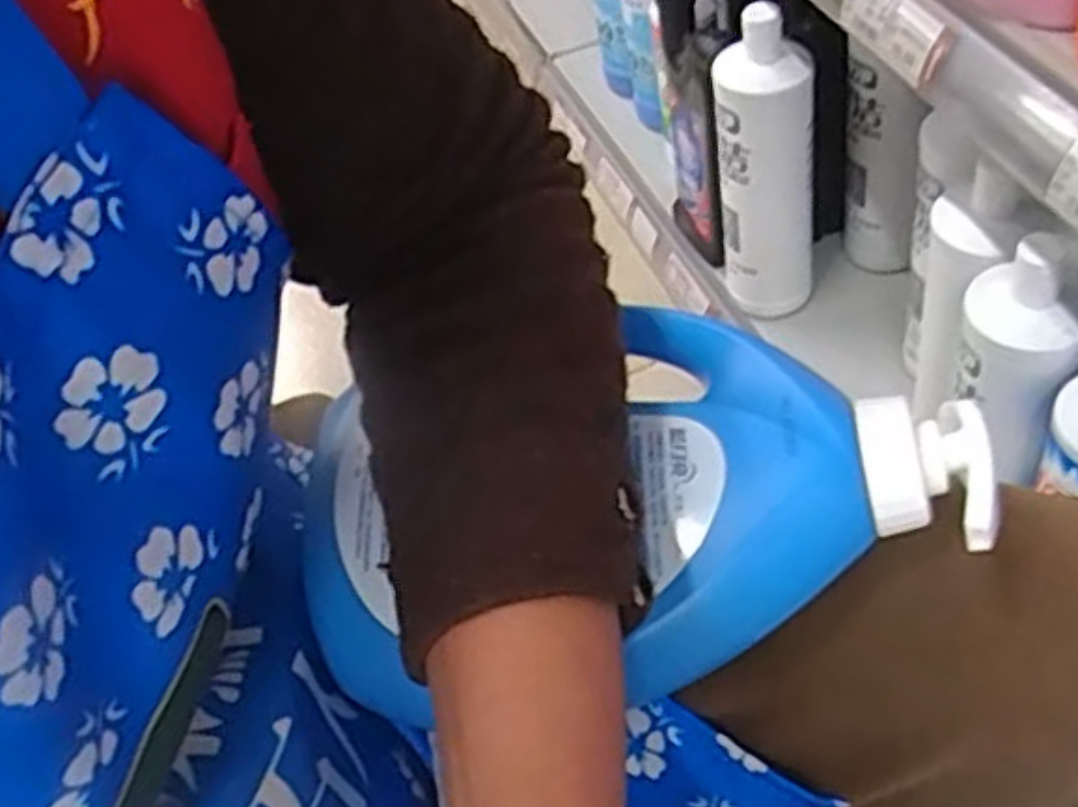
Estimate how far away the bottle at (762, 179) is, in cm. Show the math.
Endpoints: (762, 0), (760, 320)
Actual size ≈ 26.3 cm
Size in the image = √((762 - 760)² + (320 - 0)²) = 320 px
Focal length ≈ 1110 px
Depth = focal length × actual size / size in the image = 1110 × 26.3 / 320 = 91.2 cm
